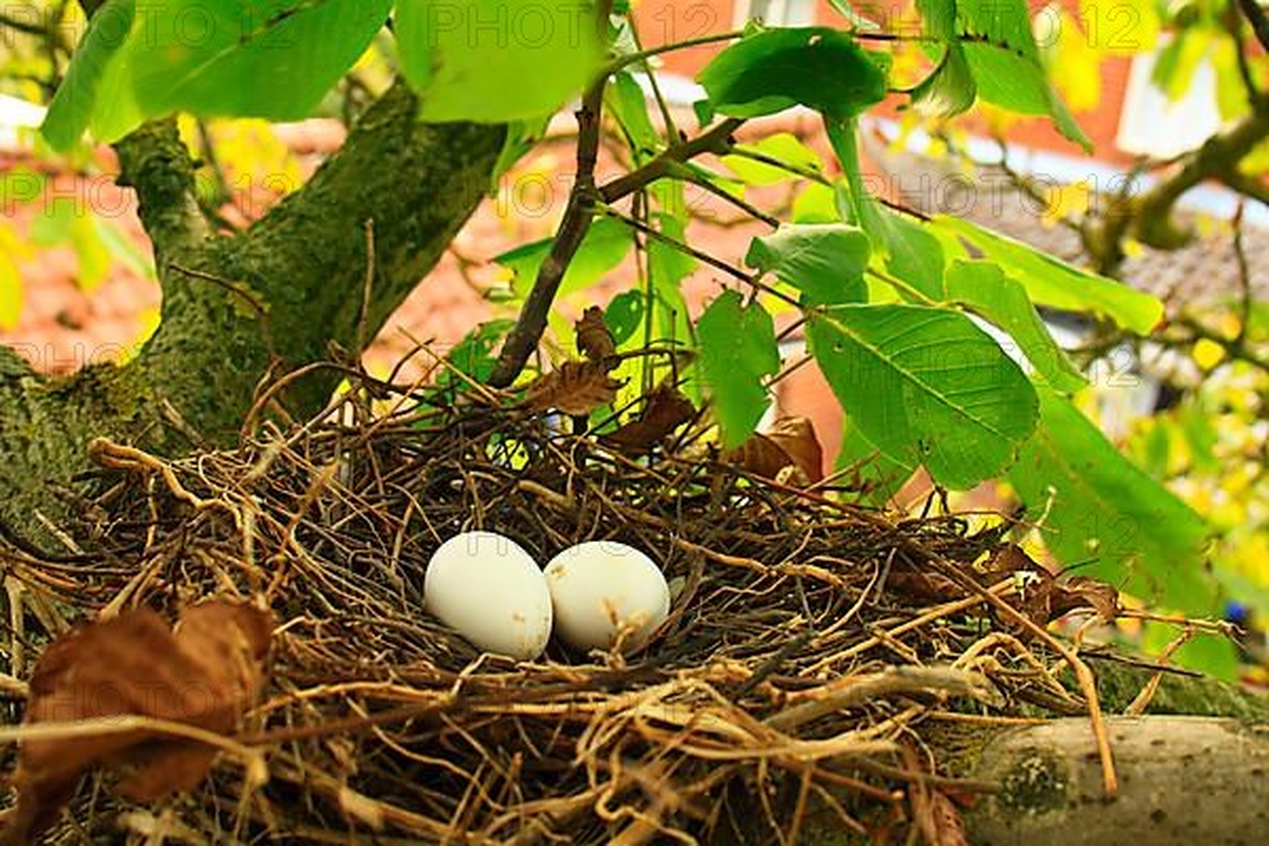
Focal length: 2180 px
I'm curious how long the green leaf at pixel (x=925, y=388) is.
2.8 inches
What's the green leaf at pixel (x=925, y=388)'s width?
1.8 inches
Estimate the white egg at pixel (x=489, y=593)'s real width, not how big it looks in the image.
1.2 inches
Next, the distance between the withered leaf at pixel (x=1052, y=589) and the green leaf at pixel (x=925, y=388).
2.7 inches
